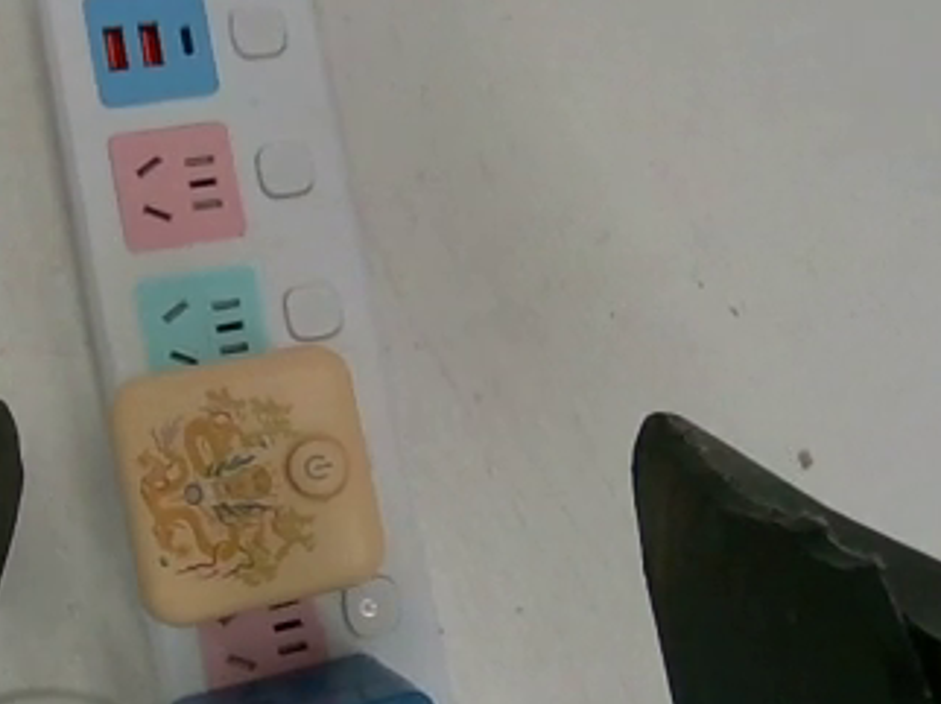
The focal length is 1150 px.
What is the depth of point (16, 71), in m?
0.35
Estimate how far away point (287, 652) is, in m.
0.31
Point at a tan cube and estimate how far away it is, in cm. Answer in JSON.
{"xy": [244, 468], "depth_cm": 25.8}
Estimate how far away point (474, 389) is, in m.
0.37
